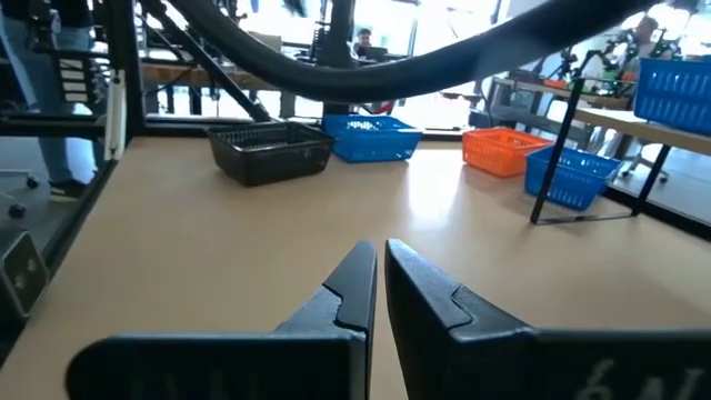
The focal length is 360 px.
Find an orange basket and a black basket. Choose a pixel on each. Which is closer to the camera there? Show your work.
Orange basket: pixel (497, 148), depth ≈ 63.3 cm
Black basket: pixel (264, 153), depth ≈ 45.7 cm
Comparison: 45.7 < 63.3
Closer to the camera: black basket
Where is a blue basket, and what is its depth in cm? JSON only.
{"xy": [376, 139], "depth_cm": 60.6}
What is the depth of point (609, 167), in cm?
57.3
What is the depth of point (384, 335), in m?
0.265
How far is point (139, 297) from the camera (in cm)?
26.2
